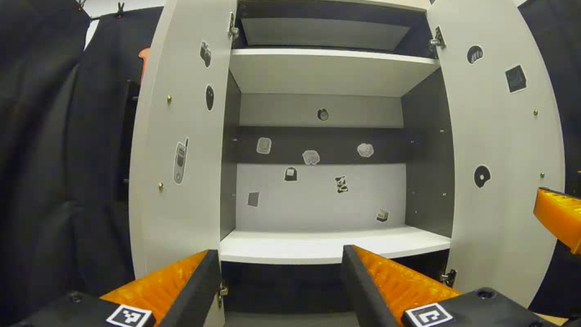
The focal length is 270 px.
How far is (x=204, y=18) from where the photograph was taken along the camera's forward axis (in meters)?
0.33

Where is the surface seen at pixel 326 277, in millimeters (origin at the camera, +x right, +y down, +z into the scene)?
(107, 385, 709)

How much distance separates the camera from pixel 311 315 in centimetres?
55.5

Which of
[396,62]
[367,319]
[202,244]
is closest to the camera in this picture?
[367,319]

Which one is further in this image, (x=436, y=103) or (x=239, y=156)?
(x=239, y=156)

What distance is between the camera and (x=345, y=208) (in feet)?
2.58

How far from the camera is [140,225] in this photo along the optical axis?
20.6 centimetres

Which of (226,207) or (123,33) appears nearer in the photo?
(226,207)

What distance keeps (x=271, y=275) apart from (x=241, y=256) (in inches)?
11.06

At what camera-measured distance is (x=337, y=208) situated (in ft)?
2.58

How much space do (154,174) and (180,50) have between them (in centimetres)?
16.7

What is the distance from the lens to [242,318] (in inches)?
20.71

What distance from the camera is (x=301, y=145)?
0.78 m

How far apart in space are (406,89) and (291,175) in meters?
0.46

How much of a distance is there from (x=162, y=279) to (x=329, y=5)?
69.9 centimetres

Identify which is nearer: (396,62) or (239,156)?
(396,62)

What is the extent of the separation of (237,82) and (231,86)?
0.243 ft

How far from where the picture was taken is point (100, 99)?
0.83 meters

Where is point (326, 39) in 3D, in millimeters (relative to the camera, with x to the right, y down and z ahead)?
(116, -434, 730)

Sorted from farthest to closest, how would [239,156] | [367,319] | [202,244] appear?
[239,156]
[202,244]
[367,319]

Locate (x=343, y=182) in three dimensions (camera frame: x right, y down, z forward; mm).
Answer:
(161, 69, 787)

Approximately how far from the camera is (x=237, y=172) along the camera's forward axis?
0.78 meters

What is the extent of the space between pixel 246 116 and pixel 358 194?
0.44 metres
